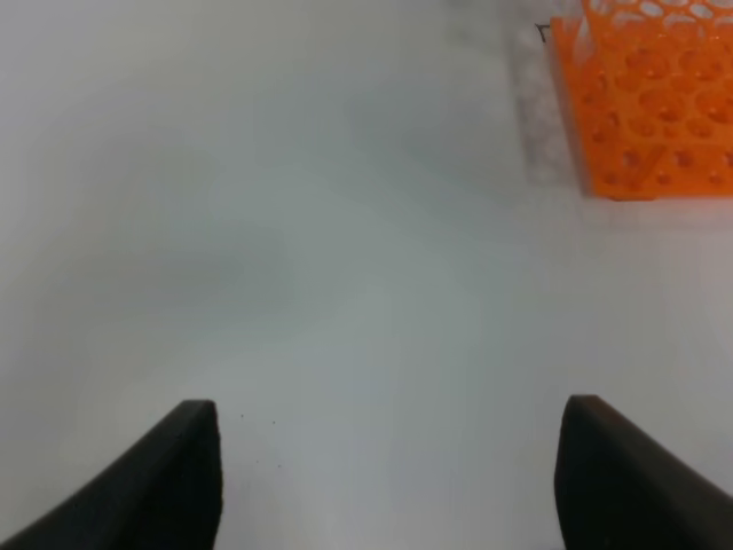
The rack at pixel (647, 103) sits 0.388 m from the gripper's fingertips.
